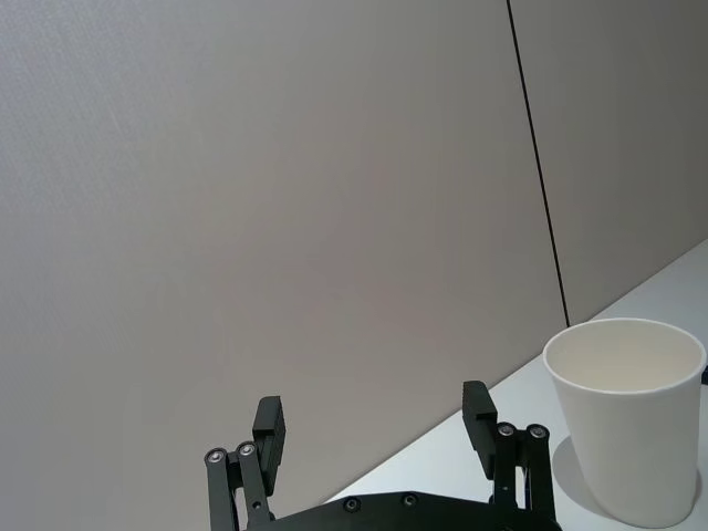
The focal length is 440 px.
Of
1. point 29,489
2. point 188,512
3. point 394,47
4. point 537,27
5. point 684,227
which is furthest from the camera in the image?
point 684,227

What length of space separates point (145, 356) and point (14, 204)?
11.7 cm

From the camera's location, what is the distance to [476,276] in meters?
0.421

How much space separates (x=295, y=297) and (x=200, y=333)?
0.239 ft

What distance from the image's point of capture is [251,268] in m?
0.313

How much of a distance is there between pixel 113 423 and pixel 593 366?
322 millimetres

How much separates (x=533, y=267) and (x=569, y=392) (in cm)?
21.8

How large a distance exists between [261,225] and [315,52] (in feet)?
0.437

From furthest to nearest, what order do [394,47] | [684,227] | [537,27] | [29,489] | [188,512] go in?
1. [684,227]
2. [537,27]
3. [394,47]
4. [188,512]
5. [29,489]

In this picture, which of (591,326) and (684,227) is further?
(684,227)

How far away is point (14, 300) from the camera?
24.7cm

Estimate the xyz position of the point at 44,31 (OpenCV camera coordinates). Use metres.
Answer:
(-0.175, -0.128, 0.243)

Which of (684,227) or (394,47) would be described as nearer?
(394,47)

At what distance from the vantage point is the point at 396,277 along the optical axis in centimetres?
37.6

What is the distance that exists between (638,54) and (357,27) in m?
0.382

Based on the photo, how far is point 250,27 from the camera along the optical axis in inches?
11.62

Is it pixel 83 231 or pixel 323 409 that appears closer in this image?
pixel 83 231

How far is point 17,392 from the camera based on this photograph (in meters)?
0.251

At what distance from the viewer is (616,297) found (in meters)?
0.539

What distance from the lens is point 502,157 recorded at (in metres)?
0.419

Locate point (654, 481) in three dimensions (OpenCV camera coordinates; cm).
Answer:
(17.6, 13.2, 25.5)

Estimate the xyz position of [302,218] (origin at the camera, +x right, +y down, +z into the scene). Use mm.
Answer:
(-40, -30, 328)

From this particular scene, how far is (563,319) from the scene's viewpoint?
495 millimetres
